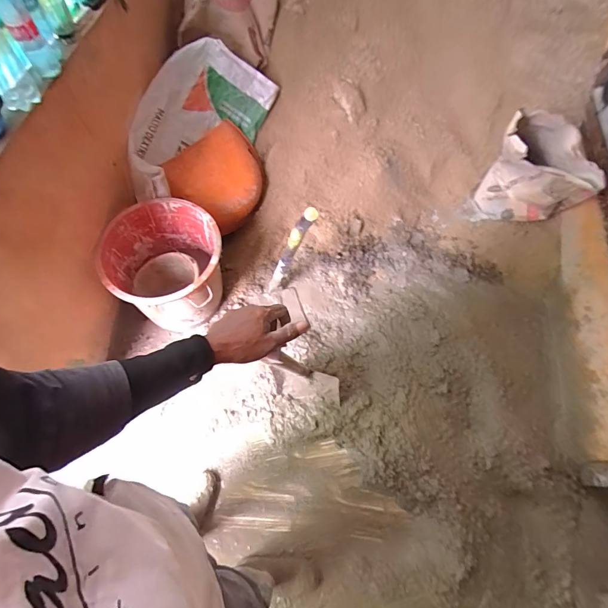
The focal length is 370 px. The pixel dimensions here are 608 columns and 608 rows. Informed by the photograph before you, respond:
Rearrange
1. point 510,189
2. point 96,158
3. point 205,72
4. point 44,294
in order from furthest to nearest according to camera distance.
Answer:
point 510,189 → point 205,72 → point 96,158 → point 44,294

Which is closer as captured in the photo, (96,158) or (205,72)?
(96,158)

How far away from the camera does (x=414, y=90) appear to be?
1.468 metres

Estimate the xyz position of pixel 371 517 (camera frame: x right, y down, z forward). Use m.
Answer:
(0.218, 0.701, 1.290)

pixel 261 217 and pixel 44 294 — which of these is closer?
pixel 44 294

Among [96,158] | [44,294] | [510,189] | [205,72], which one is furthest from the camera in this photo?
[510,189]

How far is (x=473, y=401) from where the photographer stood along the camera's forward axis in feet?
4.692

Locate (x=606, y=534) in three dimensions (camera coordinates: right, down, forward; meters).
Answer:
(0.962, 0.732, 1.297)

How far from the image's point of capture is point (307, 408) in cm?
137.7

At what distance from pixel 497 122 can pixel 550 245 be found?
0.551m

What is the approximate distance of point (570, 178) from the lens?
119.6cm

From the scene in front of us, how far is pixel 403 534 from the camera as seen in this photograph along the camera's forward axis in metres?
1.269

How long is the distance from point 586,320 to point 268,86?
1452 millimetres

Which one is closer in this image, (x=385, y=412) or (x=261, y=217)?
(x=385, y=412)

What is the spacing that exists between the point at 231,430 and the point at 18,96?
1.174m

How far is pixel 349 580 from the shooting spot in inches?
48.57

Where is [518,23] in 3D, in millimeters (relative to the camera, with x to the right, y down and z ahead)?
(788, -1037, 1364)

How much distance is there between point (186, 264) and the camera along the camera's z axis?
4.517ft

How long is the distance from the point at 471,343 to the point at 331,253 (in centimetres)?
65.3

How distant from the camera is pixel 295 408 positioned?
138.2 centimetres

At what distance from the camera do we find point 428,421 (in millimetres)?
1385

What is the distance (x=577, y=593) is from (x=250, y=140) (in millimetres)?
1911

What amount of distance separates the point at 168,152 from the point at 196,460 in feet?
3.719
